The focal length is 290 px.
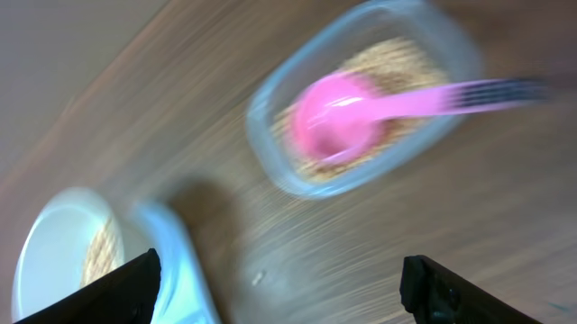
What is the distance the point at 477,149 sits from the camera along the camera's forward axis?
9.55 inches

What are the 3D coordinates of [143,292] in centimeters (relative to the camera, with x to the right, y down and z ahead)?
(-4.1, 3.8, 8.3)

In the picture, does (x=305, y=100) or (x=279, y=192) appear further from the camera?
(x=279, y=192)

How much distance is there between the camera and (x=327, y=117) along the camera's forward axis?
241mm

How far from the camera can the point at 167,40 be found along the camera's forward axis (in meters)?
0.43

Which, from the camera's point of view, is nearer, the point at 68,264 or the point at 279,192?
the point at 279,192

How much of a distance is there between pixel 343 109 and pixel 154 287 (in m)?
0.19

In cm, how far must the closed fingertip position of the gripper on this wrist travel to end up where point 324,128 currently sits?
16.2

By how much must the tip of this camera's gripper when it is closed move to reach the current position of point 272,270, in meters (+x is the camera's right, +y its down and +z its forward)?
(-0.013, 0.079, 0.208)

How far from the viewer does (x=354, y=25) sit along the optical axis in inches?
9.36

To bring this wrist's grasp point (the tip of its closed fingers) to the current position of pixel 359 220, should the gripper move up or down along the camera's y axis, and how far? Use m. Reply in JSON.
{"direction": "down", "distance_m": 0.021}

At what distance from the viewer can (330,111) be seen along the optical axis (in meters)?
0.24

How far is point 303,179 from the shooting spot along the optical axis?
0.23 m

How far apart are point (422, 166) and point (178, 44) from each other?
36.7cm

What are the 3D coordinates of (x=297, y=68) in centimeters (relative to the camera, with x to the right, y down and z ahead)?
(1.0, -8.0, 25.3)

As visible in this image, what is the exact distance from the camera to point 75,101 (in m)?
0.51

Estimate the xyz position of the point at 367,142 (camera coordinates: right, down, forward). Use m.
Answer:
(0.063, -0.014, 0.225)

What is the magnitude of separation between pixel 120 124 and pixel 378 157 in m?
0.40

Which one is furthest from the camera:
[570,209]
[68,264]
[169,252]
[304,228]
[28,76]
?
[28,76]

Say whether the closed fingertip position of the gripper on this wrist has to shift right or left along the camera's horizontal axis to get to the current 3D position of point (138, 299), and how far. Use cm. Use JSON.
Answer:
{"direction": "left", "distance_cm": 4.1}

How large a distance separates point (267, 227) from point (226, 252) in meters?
0.06

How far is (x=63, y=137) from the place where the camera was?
0.51m

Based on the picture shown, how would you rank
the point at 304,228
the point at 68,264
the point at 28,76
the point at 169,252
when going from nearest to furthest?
1. the point at 304,228
2. the point at 169,252
3. the point at 68,264
4. the point at 28,76

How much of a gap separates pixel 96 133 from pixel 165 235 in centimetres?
25.2

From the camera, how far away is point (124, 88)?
45.8cm

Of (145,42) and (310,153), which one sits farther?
(145,42)

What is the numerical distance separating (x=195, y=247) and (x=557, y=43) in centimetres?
39.8
